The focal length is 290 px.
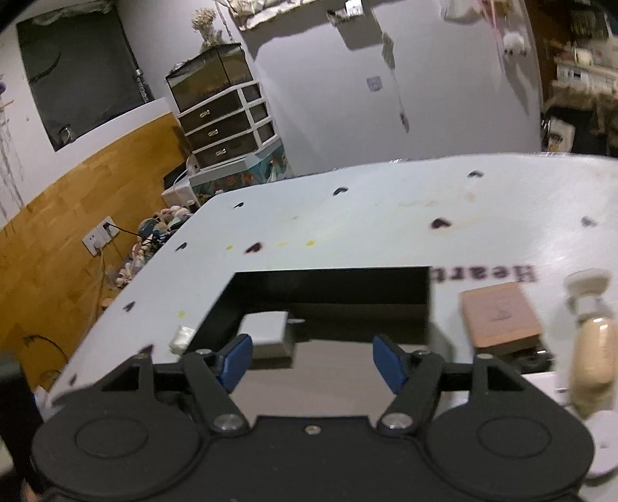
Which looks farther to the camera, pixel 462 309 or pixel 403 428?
pixel 462 309

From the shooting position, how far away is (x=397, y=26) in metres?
0.724

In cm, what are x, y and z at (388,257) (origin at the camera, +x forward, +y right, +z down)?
(34.2, 8.9, -1.2)

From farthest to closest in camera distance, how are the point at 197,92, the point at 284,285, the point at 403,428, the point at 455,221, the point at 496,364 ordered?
the point at 197,92 → the point at 455,221 → the point at 284,285 → the point at 496,364 → the point at 403,428

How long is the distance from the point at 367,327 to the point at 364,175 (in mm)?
375

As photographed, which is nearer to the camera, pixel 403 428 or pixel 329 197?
pixel 403 428

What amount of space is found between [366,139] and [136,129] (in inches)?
41.57

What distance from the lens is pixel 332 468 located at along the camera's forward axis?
42 mm

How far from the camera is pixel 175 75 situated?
0.902 m

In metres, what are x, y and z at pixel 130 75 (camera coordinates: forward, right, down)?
(1.020, -0.974, -1.014)

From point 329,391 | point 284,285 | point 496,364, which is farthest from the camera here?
point 284,285

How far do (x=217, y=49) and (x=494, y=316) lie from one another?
3.810 feet

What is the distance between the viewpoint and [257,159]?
1.040 m

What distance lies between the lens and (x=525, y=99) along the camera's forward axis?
71.9cm

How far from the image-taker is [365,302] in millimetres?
258

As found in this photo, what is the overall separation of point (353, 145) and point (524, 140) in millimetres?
724

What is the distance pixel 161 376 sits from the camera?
7.5 centimetres

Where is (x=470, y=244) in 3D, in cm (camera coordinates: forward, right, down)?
(31.1, 18.8, -2.9)

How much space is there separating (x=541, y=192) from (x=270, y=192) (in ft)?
1.789

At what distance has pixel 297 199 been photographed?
1.812ft

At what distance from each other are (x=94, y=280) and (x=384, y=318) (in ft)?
3.729

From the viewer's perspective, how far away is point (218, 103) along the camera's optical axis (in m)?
0.925

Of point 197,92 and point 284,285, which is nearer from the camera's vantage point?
point 284,285
